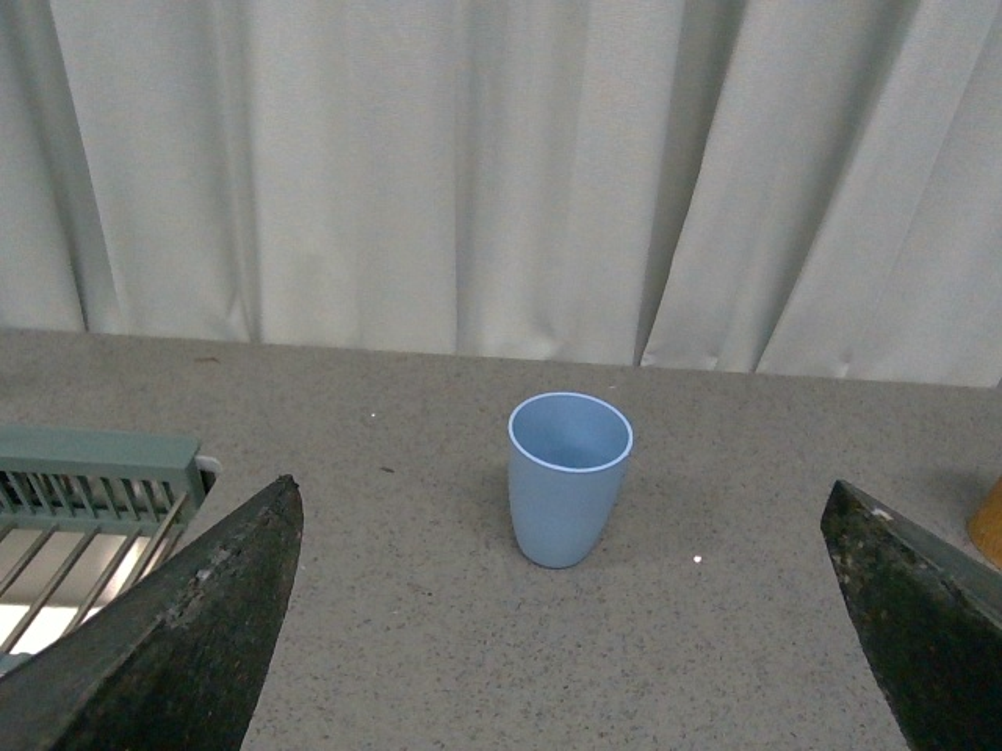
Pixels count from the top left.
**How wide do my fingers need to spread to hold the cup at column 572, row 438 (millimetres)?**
Something like 70 millimetres.

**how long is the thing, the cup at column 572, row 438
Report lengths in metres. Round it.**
Roughly 0.12 metres.

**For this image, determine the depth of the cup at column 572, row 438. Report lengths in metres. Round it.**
Around 0.44 metres.

